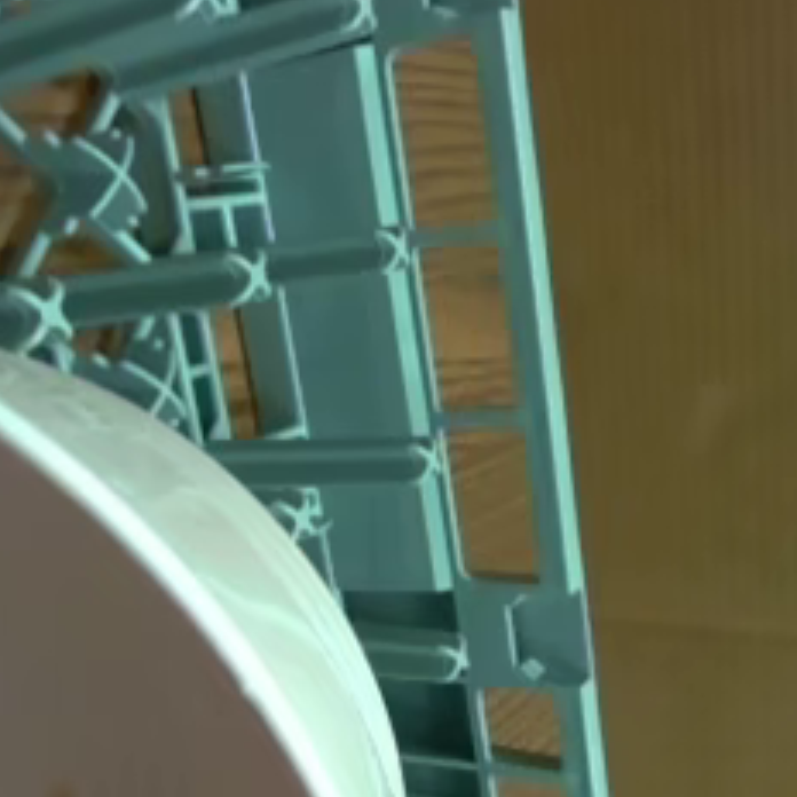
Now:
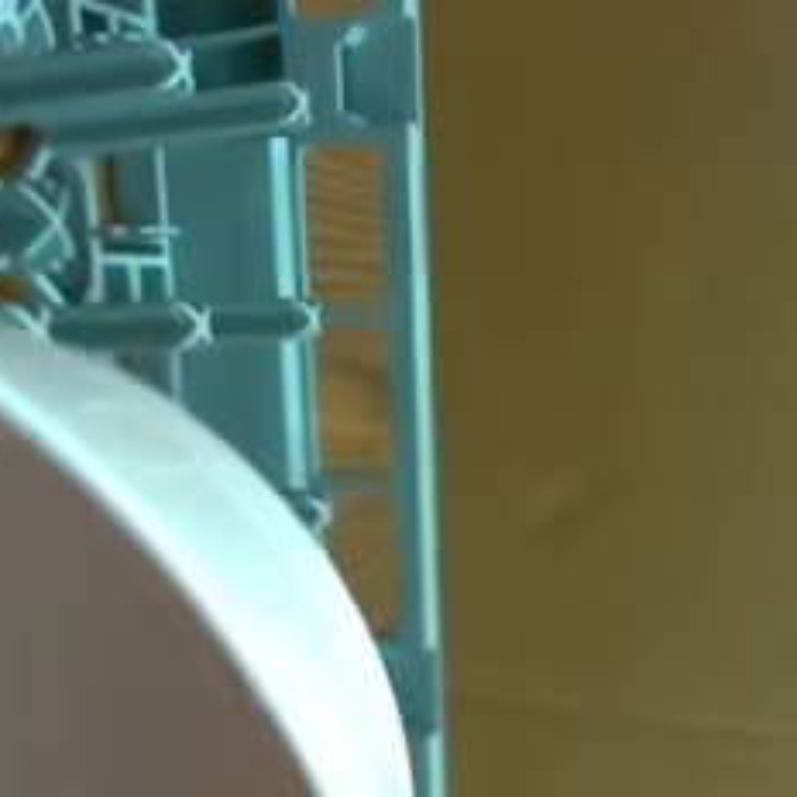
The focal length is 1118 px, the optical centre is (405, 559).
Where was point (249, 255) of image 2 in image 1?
[347, 182]
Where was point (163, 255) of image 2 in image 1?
[259, 192]
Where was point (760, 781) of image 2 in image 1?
out of view
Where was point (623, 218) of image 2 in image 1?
[789, 78]
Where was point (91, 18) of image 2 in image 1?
out of view
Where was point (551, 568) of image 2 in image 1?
[730, 480]
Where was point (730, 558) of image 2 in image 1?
out of view
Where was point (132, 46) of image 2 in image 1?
out of view
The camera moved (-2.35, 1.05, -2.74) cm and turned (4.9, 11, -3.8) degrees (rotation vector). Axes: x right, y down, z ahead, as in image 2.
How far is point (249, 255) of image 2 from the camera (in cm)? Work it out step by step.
In image 1: (347, 182)
Lens distortion: small
Corrected for the turn = (347, 182) rotated by (-4.9, -11, 3.8) degrees = (154, 267)
Parallax in x = 154 - 249 = -95 px
Pixels from centre = 154 - 405 = -251 px
Depth = (focal length × move right - pixels from centre × move ahead) / parallax = (1118 × (-2.35) - (-251) × (-2.74)) / (-95) = (-2627.3 - 687.74) / (-95) = -3315.04 / (-95) = 34.9 cm
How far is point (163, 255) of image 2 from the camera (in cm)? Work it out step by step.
In image 1: (259, 192)
Lens distortion: small
Corrected for the turn = (259, 192) rotated by (-4.9, -11, 3.8) degrees = (61, 266)
Parallax in x = 61 - 163 = -102 px
Pixels from centre = 61 - 405 = -344 px
Depth = (focal length × move right - pixels from centre × move ahead) / parallax = (1118 × (-2.35) - (-344) × (-2.74)) / (-102) = (-2627.3 - 942.56) / (-102) = -3569.86 / (-102) = 35.0 cm
